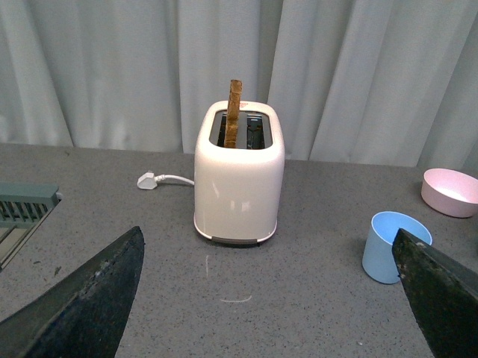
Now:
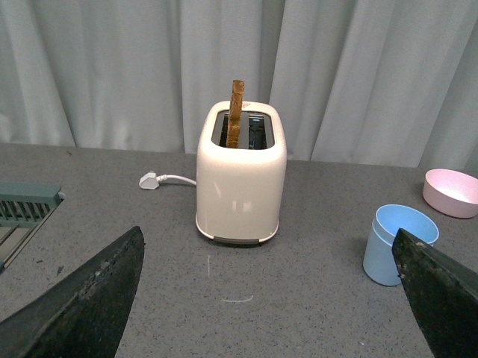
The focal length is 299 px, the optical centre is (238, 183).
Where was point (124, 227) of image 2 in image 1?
[122, 227]
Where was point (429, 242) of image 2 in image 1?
[428, 243]
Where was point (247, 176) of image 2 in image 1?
[245, 176]
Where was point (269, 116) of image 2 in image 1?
[268, 116]
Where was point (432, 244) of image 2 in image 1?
[431, 244]
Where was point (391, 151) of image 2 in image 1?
[390, 151]
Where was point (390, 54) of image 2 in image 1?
[389, 53]
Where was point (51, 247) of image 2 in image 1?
[48, 247]
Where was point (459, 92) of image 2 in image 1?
[457, 91]
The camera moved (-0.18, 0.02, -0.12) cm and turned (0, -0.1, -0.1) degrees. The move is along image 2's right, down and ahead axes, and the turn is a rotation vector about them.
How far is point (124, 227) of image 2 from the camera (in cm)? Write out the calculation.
Same point in image 1: (122, 227)
Lens distortion: small
Without the rotation = (122, 227) rotated by (0, 0.1, 0.1) degrees = (123, 227)
Parallax in x = 123 - 124 = -1 px, too small to triangulate
Estimated depth ≈ 50.0 cm
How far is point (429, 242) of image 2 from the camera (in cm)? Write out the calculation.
Same point in image 1: (428, 243)
Lens distortion: small
Without the rotation = (428, 243) rotated by (0, 0.1, 0.1) degrees = (429, 243)
Parallax in y = 243 - 242 = 1 px, too small to triangulate
Estimated depth ≈ 38.5 cm
